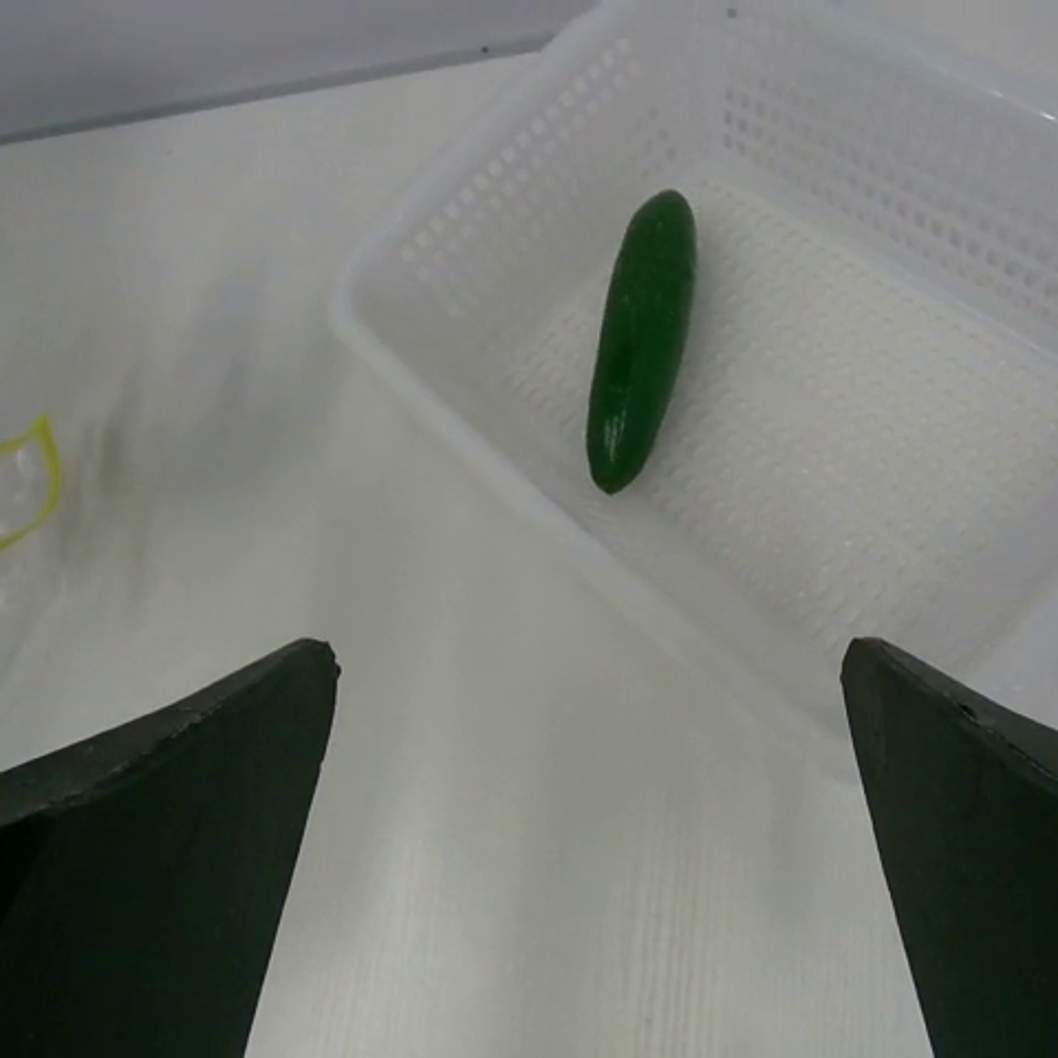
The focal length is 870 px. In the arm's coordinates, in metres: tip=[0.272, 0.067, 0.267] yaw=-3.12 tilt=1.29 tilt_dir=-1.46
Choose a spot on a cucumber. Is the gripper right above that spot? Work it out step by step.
Cucumber: pixel (655, 270)
Spot straight below the gripper: (747, 804)
Gap right in the picture ≈ -0.025 m
Gap up in the picture ≈ 0.250 m
Picture right, in the arm's axes = (cos(yaw), sin(yaw)) = (cos(-3.12), sin(-3.12)) = (-1.000, -0.022)
Picture up, in the arm's axes = (-sin(yaw), cos(yaw)) = (0.022, -1.000)
Move = gap right * picture right + gap up * picture up = -0.025 * (-1.000, -0.022) + 0.250 * (0.022, -1.000) = (0.030, -0.249) m
Goal = tip + move = (0.272, 0.067) + (0.030, -0.249) = (0.302, -0.182) m
Length of the move = sqrt(0.030^2 + (-0.249)^2) = 0.251 m
Lined up (within 0.02 m)? 0.251 >= 0.02, so no
